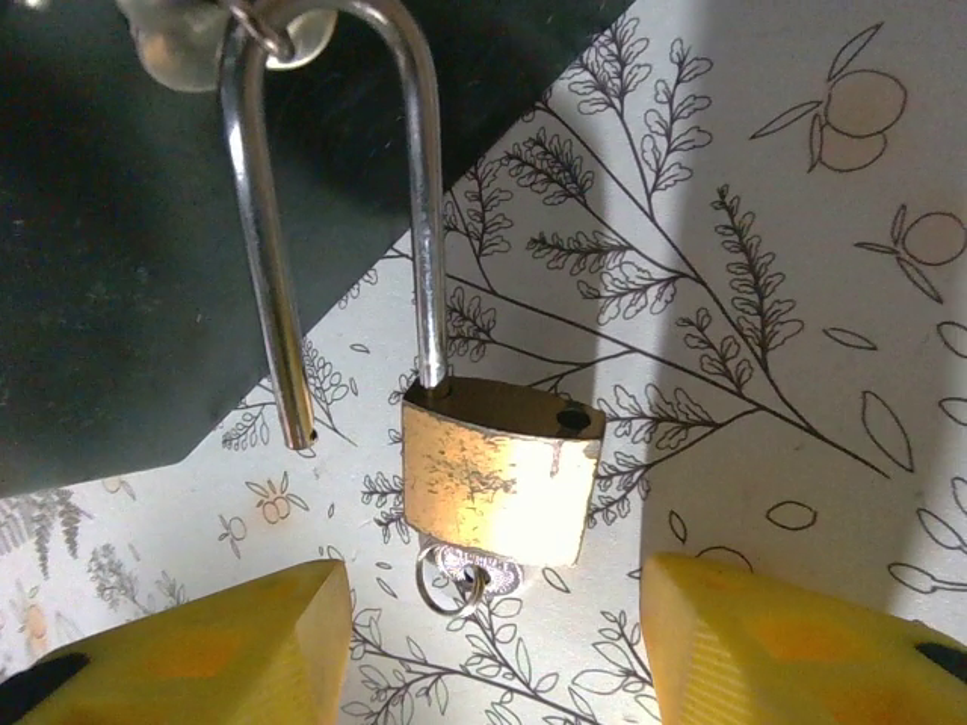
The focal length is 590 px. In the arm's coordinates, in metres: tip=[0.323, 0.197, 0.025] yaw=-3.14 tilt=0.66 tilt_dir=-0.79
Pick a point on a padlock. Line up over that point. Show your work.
Padlock: pixel (500, 484)
Where the gripper would land: (529, 562)
Offset right in the picture ≈ 0.005 m (as if seen from straight overhead; perspective puts the point's pixel left of the landing spot)
Offset up in the picture ≈ 0.018 m
Picture right, in the arm's axes = (cos(yaw), sin(yaw)) = (cos(-3.14), sin(-3.14)) = (-1.000, -0.002)
Picture up, in the arm's axes = (-sin(yaw), cos(yaw)) = (0.002, -1.000)
Move = offset right × picture right + offset up × picture up = 0.005 × (-1.000, -0.002) + 0.018 × (0.002, -1.000) = (-0.005, -0.018) m
Target = tip + move = (0.323, 0.197) + (-0.005, -0.018) = (0.318, 0.179) m
Distance to move = √((-0.005)² + (-0.018)²) = 0.019 m
Lined up before the move (within 0.02 m)? 0.019 < 0.02, so yes
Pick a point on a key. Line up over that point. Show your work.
Key: pixel (481, 573)
Where the gripper would land: (529, 562)
Offset right in the picture ≈ -0.010 m
Offset up in the picture ≈ -0.003 m
Picture right, in the arm's axes = (cos(yaw), sin(yaw)) = (cos(-3.14), sin(-3.14)) = (-1.000, -0.002)
Picture up, in the arm's axes = (-sin(yaw), cos(yaw)) = (0.002, -1.000)
Move = offset right × picture right + offset up × picture up = -0.010 × (-1.000, -0.002) + (-0.003) × (0.002, -1.000) = (0.010, 0.003) m
Target = tip + move = (0.323, 0.197) + (0.010, 0.003) = (0.333, 0.200) m
Distance to move = √(0.010² + 0.003²) = 0.010 m
Lined up before the move (within 0.02 m)? 0.010 < 0.02, so yes
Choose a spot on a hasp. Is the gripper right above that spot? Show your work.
Hasp: pixel (225, 38)
Where the gripper would land: (529, 562)
Offset right in the picture ≈ -0.005 m
Offset up in the picture ≈ 0.067 m
Picture right, in the arm's axes = (cos(yaw), sin(yaw)) = (cos(-3.14), sin(-3.14)) = (-1.000, -0.002)
Picture up, in the arm's axes = (-sin(yaw), cos(yaw)) = (0.002, -1.000)
Move = offset right × picture right + offset up × picture up = -0.005 × (-1.000, -0.002) + 0.067 × (0.002, -1.000) = (0.005, -0.067) m
Target = tip + move = (0.323, 0.197) + (0.005, -0.067) = (0.328, 0.130) m
Distance to move = √(0.005² + (-0.067)²) = 0.067 m
Lined up (within 0.02 m)? 0.067 ≥ 0.02, so no
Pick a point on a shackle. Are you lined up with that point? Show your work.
Shackle: pixel (431, 197)
Where the gripper would land: (529, 562)
Offset right in the picture ≈ 0.001 m
Offset up in the picture ≈ 0.057 m
Picture right, in the arm's axes = (cos(yaw), sin(yaw)) = (cos(-3.14), sin(-3.14)) = (-1.000, -0.002)
Picture up, in the arm's axes = (-sin(yaw), cos(yaw)) = (0.002, -1.000)
Move = offset right × picture right + offset up × picture up = 0.001 × (-1.000, -0.002) + 0.057 × (0.002, -1.000) = (-0.001, -0.057) m
Target = tip + move = (0.323, 0.197) + (-0.001, -0.057) = (0.322, 0.140) m
Distance to move = √((-0.001)² + (-0.057)²) = 0.057 m
Lined up (within 0.02 m)? 0.057 ≥ 0.02, so no
